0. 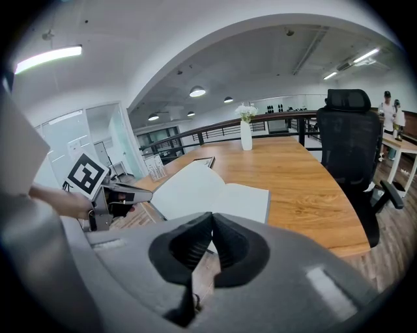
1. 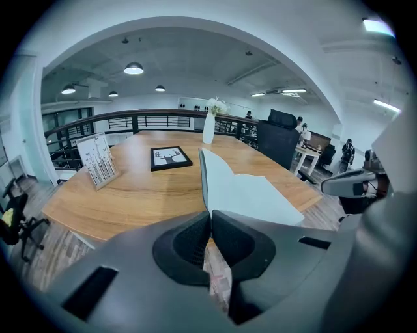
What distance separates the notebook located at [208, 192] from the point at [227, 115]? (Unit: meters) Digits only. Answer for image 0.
6.6
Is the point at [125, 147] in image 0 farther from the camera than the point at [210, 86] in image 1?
no
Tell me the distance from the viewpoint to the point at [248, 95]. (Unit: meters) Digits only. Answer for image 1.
5.6
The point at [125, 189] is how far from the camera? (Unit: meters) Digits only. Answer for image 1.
0.2
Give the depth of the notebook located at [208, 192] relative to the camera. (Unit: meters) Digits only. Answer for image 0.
0.3
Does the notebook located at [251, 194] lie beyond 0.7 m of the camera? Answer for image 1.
no
